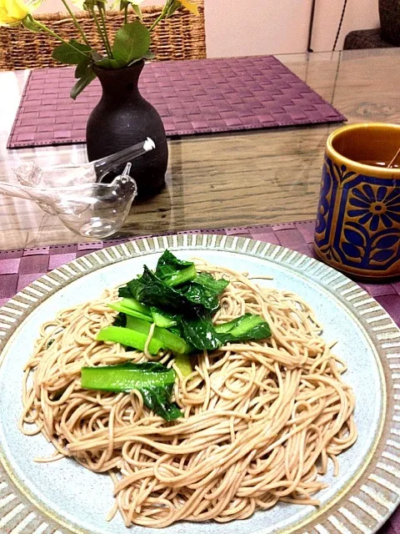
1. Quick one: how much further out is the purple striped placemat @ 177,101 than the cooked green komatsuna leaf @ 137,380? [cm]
43 centimetres more distance.
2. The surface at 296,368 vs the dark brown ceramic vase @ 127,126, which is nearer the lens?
Pretty sure it's the surface at 296,368.
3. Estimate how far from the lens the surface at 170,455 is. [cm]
Roughly 54 centimetres from the viewpoint.
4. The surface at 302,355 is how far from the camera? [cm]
Its depth is about 59 centimetres.
